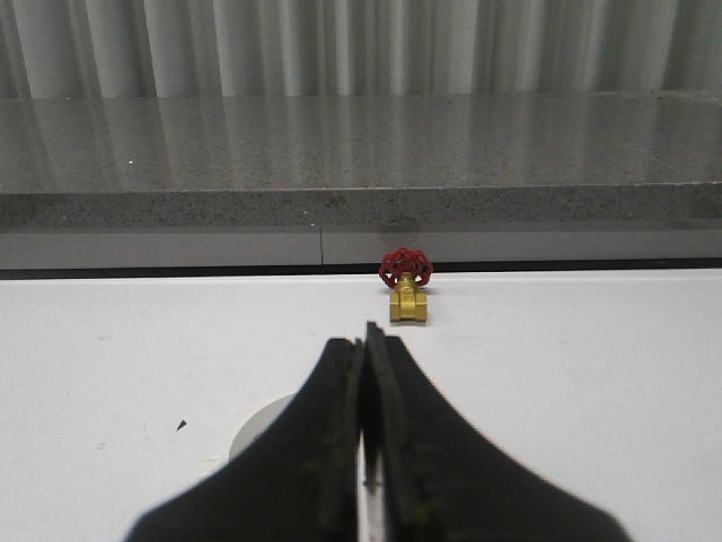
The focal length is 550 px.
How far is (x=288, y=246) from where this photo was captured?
1.929ft

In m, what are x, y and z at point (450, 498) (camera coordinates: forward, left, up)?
(0.063, -0.010, -0.029)

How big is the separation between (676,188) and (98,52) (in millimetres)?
1029

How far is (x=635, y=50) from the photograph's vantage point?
108.0 centimetres

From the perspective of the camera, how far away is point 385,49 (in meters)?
1.084

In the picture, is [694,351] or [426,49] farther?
[426,49]

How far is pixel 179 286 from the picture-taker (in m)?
0.578

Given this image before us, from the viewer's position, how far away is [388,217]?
568 millimetres

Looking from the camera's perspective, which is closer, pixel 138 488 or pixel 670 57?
pixel 138 488

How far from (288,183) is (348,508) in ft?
1.698

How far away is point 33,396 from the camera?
0.420 metres

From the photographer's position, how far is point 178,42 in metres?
1.089

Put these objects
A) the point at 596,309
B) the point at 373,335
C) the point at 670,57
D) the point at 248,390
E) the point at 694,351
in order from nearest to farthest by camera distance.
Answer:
the point at 373,335 < the point at 248,390 < the point at 694,351 < the point at 596,309 < the point at 670,57

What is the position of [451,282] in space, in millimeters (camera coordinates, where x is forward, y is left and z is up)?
(572, -93, -38)

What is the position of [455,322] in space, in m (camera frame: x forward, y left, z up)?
(0.502, -0.085, -0.069)

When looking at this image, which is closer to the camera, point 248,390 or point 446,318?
point 248,390

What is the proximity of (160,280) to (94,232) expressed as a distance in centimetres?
8.4

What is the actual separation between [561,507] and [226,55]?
1124 mm

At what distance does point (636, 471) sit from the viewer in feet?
1.111

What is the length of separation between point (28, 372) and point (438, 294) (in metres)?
0.363

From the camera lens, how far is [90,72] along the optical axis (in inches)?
44.52

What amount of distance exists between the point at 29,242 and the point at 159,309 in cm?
17.9

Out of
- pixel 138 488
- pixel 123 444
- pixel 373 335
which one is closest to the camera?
pixel 373 335
